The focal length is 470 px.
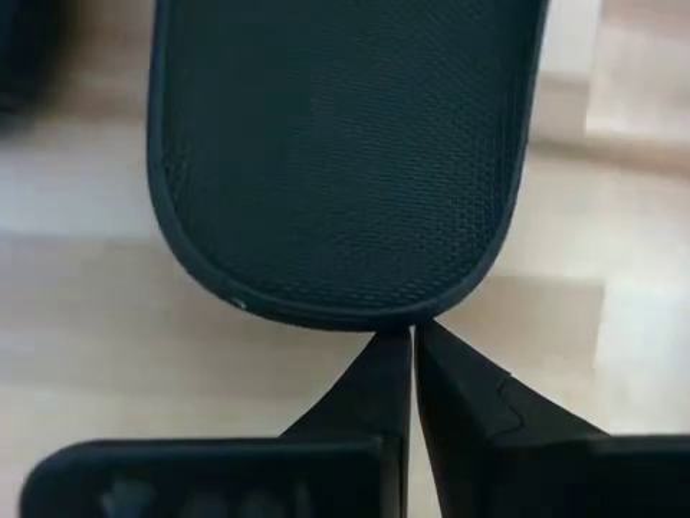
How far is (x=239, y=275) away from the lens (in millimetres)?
101

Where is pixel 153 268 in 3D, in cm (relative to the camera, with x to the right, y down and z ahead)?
(-5.2, 0.3, 13.2)

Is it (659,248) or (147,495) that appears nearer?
(147,495)

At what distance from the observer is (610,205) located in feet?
0.42

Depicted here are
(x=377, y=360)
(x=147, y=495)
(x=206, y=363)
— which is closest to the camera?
(x=147, y=495)

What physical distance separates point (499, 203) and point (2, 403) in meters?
0.14

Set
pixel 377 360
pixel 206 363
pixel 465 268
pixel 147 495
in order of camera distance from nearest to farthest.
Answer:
pixel 147 495 < pixel 377 360 < pixel 465 268 < pixel 206 363

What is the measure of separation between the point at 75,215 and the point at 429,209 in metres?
0.09

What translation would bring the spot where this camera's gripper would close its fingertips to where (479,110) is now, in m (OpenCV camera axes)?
(0.014, -0.054, 0.001)

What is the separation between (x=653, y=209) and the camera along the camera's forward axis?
0.13 metres

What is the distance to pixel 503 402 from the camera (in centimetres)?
6.6

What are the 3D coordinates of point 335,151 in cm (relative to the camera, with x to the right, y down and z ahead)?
(-0.2, -2.4, 10.6)

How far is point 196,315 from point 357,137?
2.65 inches

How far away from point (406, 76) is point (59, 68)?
0.09m

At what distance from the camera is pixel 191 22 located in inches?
4.22

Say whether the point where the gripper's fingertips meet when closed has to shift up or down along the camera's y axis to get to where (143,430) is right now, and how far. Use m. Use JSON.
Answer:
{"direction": "down", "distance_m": 0.030}

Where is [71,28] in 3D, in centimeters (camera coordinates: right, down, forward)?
(-7.0, -5.9, 12.5)

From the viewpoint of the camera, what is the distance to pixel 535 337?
5.26 inches

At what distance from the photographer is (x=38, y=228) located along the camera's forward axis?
13.0 cm

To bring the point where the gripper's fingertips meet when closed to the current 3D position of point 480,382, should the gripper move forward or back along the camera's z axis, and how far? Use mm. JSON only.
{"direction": "back", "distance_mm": 36}

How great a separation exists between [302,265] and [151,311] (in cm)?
5.6

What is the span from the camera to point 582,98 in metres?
0.13

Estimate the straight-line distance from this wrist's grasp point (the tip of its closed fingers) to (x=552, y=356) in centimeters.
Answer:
5.1

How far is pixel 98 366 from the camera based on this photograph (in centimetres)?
13.5

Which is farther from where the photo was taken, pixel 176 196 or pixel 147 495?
pixel 176 196

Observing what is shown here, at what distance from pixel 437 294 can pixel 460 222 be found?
0.02m

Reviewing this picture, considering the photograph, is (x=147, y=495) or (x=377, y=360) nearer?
(x=147, y=495)
